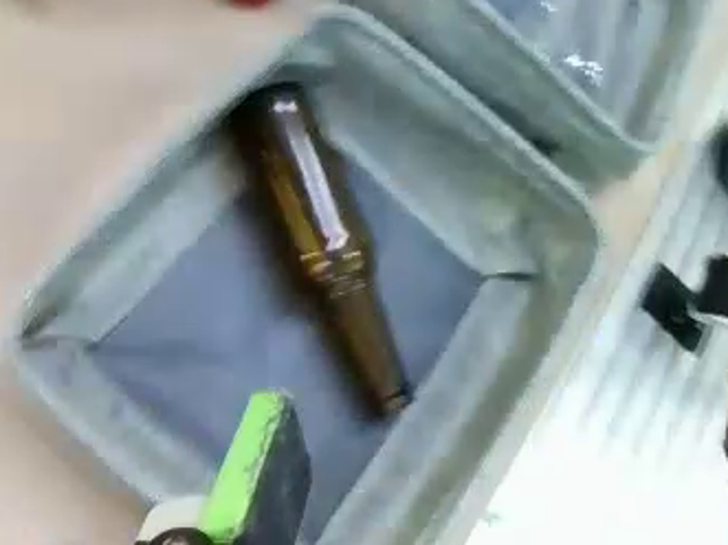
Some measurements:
Prompt: Can you tell how far the surface at [16, 5] is from the camera?
Response: Approx. 454 millimeters

Prompt: Tell me how far into the scene the surface at [174, 267] sits, measured from the camera.
Response: Approx. 440 millimeters

Prompt: What is the range offset of the surface at [667, 460] behind the surface at [553, 258]?
Response: Approx. 204 millimeters

Prompt: I'm checking: the surface at [108, 361] further than 160 millimeters from the camera?
Response: Yes

Prompt: Is it the surface at [484, 84] or the surface at [667, 47] that's closer to the camera?
Response: The surface at [484, 84]

Prompt: distance the surface at [667, 460] and the surface at [16, 5]
Response: Approx. 660 millimeters

Prompt: How far is the surface at [553, 258] away from the surface at [108, 361]?
Response: Approx. 275 millimeters

